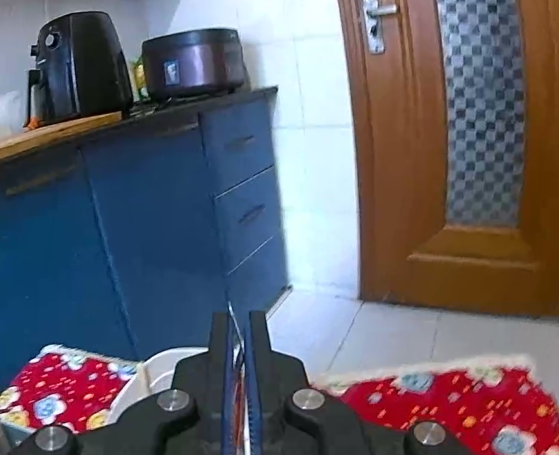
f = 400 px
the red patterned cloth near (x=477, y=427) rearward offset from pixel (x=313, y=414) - 19.8 cm
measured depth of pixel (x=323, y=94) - 122.3 cm
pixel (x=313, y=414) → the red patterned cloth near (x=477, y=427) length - 28.8 cm
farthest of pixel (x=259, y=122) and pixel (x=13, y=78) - pixel (x=259, y=122)
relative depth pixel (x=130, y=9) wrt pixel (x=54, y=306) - 65.6 cm
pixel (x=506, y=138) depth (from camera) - 101.6 cm
